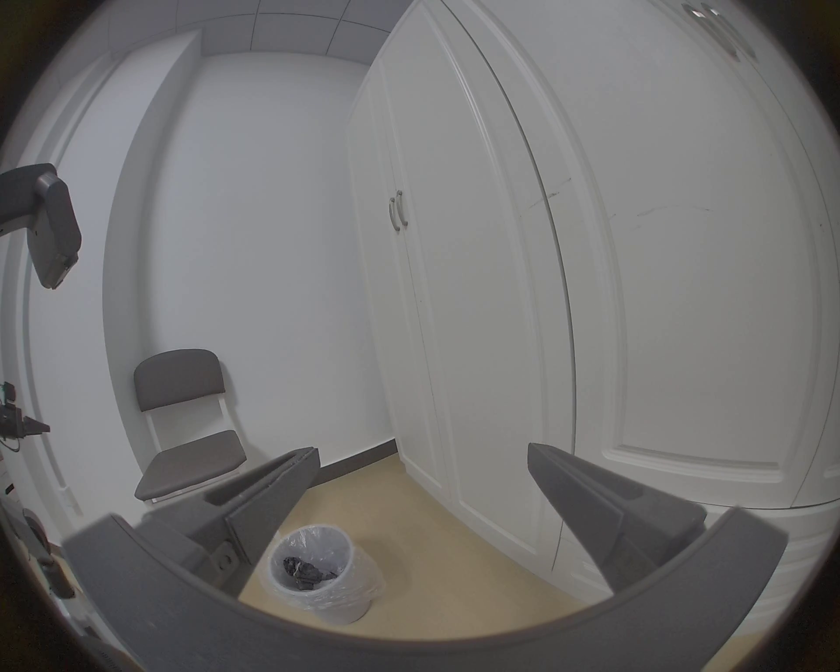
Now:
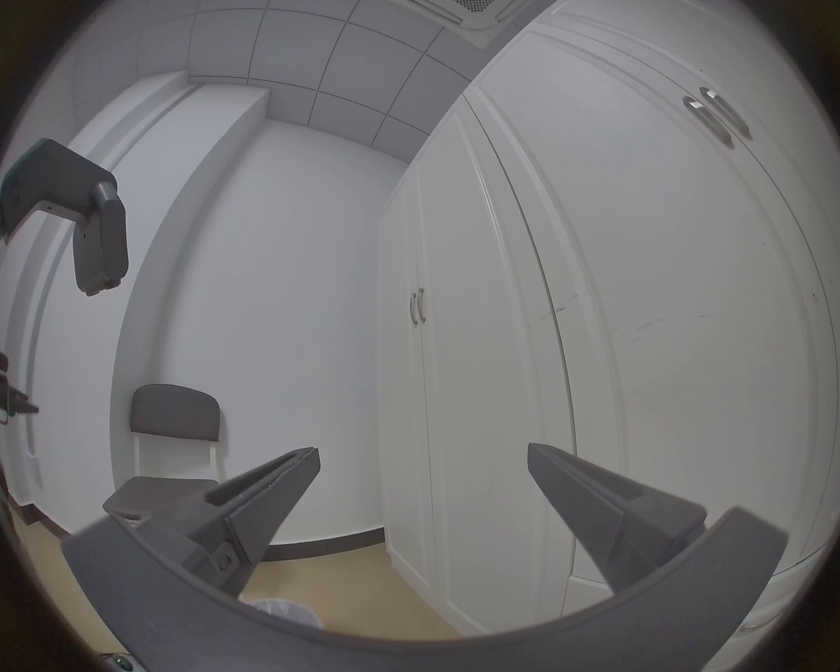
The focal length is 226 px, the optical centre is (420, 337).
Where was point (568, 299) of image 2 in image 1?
[561, 184]
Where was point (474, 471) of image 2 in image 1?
[472, 372]
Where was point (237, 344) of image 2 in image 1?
[220, 292]
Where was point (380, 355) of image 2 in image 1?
[366, 271]
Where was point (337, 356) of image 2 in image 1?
[323, 280]
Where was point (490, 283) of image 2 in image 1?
[474, 174]
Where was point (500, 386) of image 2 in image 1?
[492, 283]
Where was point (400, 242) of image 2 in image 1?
[371, 147]
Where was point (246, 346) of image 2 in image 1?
[229, 291]
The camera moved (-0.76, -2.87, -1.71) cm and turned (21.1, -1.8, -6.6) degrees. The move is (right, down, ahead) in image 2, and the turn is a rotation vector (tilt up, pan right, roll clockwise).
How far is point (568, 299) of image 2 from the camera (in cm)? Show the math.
In image 1: (561, 184)
Lens distortion: too large to triangulate
Estimated depth ≈ 31.0 cm
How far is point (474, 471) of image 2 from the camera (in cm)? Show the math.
In image 1: (472, 372)
Lens distortion: too large to triangulate
Estimated depth ≈ 43.7 cm
